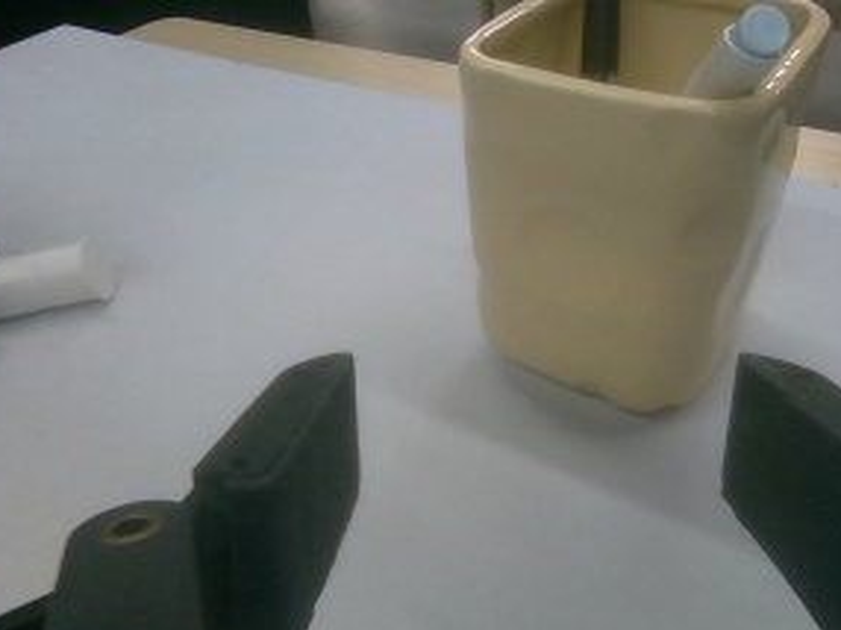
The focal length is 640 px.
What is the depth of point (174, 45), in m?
0.530
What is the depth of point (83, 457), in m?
0.219
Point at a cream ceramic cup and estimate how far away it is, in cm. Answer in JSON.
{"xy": [627, 175], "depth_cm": 15.3}
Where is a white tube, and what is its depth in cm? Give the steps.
Pixel: (39, 281)
Edge pixels: (9, 258), (20, 313)
Span in pixels = sqrt((20 - 9)^2 + (313 - 258)^2) = 56 px
Actual span ≈ 2.3 cm
Depth = focal length * actual span / span in pixels = 640 * 2.3 / 56 = 26.3 cm
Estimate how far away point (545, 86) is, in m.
0.150
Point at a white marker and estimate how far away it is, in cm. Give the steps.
Pixel: (745, 51)
Edge pixels: (717, 40), (764, 75)
Span in pixels = sqrt((764 - 717)^2 + (75 - 40)^2) = 59 px
Actual span ≈ 1.2 cm
Depth = focal length * actual span / span in pixels = 640 * 1.2 / 59 = 13.0 cm
